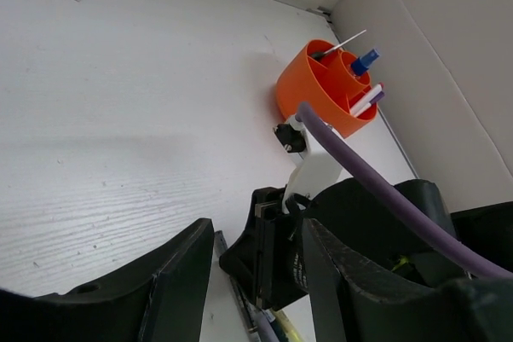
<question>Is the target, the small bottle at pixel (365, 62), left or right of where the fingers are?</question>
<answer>Pretty sure it's right.</answer>
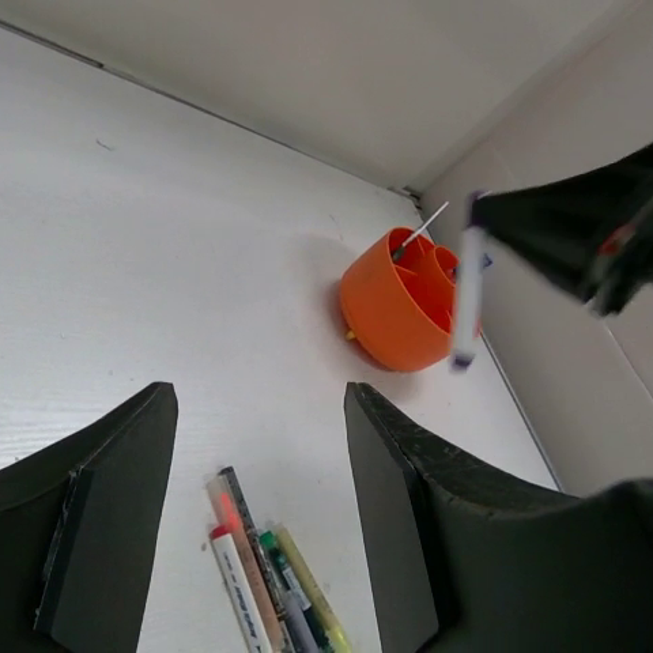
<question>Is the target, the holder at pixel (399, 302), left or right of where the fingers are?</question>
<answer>Pretty sure it's right.</answer>
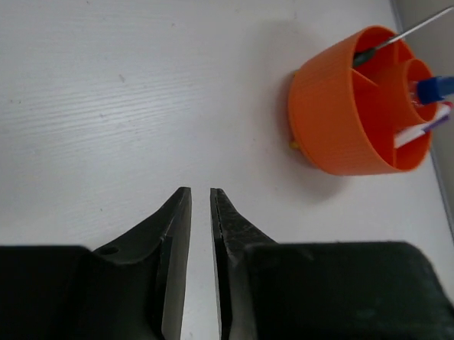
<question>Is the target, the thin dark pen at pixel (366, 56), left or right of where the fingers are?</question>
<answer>Pretty sure it's right.</answer>
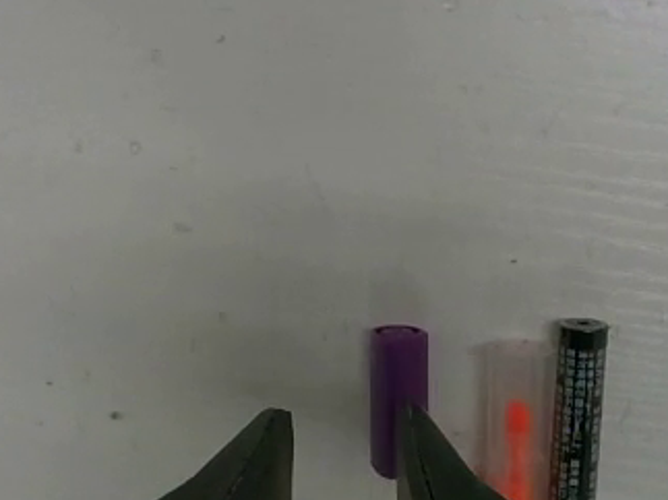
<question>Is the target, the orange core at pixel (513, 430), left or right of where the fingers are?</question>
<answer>Pretty sure it's right.</answer>
